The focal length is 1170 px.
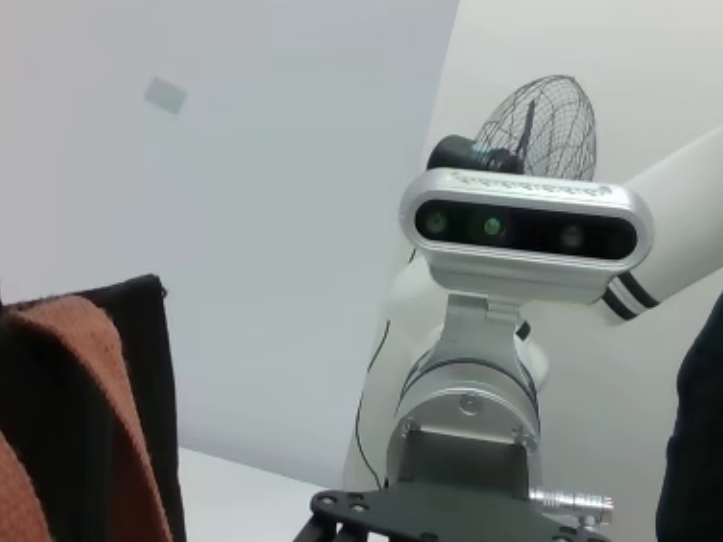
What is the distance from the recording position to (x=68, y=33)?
89.9 centimetres

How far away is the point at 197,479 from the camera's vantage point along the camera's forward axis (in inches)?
34.27

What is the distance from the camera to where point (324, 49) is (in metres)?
0.890

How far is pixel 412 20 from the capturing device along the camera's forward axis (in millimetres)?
885

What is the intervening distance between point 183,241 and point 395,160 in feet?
0.578

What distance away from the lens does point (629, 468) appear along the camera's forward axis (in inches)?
100.57

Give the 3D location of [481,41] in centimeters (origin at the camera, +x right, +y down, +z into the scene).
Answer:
(24.5, -47.4, 247.3)

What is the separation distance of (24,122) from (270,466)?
0.336m

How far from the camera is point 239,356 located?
92.3 centimetres

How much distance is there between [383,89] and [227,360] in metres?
0.243

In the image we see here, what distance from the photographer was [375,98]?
89.4 cm

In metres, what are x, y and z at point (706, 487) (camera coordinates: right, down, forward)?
(0.294, 0.186, 1.040)

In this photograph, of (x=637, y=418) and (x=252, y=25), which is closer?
(x=252, y=25)

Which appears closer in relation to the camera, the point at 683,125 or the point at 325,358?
the point at 325,358

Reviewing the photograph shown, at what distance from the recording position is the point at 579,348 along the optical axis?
2.533 meters

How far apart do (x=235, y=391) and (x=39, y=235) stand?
200 mm

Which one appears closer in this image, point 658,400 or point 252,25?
point 252,25

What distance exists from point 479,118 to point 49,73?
1670mm

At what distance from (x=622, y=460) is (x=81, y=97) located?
1899mm

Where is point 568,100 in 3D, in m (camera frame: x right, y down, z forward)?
(0.421, -0.349, 2.478)

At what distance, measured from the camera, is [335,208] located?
0.905 metres
